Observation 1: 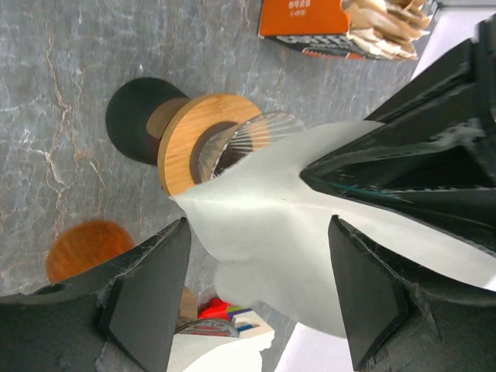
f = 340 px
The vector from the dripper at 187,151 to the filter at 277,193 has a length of 10.4 centimeters.
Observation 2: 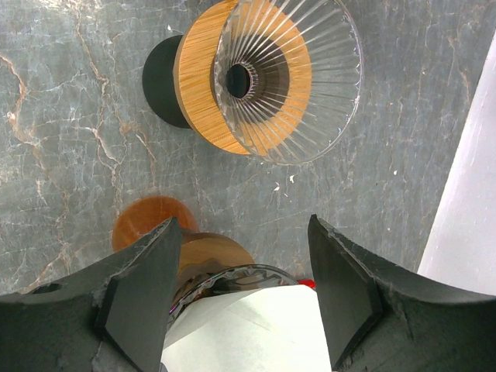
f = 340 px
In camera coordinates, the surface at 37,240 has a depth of 31.5 centimeters.
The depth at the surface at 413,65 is 49.6 centimeters.
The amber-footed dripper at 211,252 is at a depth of 24.5 centimeters.
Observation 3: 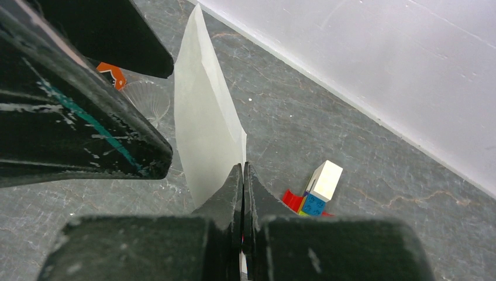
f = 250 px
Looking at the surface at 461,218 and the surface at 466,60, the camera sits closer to the surface at 466,60.
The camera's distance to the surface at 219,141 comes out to 15.0 centimeters.
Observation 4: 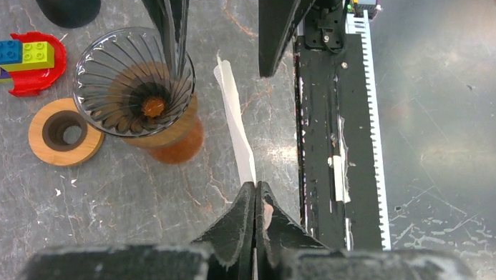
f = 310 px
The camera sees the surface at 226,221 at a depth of 9.7 centimeters.
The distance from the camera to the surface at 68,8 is 48.2 centimeters.
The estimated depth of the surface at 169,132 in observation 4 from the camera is 32.9 centimeters.
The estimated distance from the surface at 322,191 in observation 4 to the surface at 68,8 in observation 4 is 47.5 centimeters.
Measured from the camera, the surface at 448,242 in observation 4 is 45.0 centimeters away.
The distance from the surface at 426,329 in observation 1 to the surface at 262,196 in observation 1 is 10.5 centimeters.
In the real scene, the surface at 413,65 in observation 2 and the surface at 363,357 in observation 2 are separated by 51.9 centimeters, point to point.
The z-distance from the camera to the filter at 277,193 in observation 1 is 15.9 centimeters.
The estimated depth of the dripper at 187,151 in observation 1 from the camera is 24.1 centimeters.
